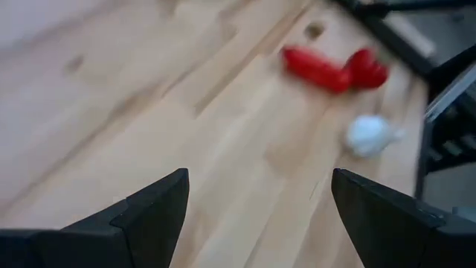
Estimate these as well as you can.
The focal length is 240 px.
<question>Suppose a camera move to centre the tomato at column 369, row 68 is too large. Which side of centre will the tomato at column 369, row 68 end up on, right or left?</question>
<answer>left</answer>
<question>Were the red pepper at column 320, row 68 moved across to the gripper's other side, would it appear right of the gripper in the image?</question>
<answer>no</answer>
